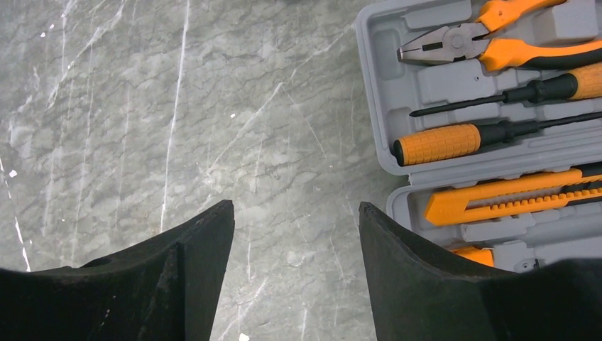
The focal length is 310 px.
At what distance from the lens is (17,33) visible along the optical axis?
260 millimetres

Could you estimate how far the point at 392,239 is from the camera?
0.312ft

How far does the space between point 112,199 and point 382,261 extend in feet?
0.805

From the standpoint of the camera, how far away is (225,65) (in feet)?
0.805

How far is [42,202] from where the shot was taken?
263 millimetres

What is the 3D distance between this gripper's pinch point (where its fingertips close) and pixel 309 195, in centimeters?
9.4

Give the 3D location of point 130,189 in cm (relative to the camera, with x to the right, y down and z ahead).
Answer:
(-14.7, 1.7, 25.6)

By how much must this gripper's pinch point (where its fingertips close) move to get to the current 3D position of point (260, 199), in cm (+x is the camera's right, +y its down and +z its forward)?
(-3.1, 0.6, 9.7)

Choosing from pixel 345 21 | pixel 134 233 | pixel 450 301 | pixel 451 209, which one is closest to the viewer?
pixel 450 301

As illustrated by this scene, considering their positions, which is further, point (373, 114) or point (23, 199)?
point (23, 199)

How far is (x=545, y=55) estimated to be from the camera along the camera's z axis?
20.2 centimetres

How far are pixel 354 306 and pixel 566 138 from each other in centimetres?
19.0

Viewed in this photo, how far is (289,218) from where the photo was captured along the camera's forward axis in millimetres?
244

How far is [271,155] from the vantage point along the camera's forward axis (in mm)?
244

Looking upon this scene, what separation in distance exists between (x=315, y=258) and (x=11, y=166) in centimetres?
27.4

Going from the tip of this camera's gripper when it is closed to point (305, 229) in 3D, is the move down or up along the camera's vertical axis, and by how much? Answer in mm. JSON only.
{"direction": "down", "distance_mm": 29}

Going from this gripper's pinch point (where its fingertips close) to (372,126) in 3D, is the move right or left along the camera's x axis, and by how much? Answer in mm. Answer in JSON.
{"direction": "right", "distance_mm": 52}

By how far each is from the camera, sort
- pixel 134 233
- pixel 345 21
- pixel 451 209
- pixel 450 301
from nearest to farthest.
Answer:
pixel 450 301 < pixel 451 209 < pixel 345 21 < pixel 134 233

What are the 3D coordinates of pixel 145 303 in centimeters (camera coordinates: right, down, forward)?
(-3.7, 3.1, 7.0)

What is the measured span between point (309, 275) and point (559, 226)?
0.183 meters

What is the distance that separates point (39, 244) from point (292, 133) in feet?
0.789

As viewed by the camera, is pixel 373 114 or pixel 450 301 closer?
pixel 450 301

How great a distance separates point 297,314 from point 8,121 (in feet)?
0.974

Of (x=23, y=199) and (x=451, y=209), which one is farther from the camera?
(x=23, y=199)

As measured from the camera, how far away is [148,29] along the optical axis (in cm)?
25.0

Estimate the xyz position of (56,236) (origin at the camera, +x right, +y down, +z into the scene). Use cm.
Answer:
(-21.6, 5.8, 26.3)

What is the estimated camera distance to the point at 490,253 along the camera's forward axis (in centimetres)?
20.9
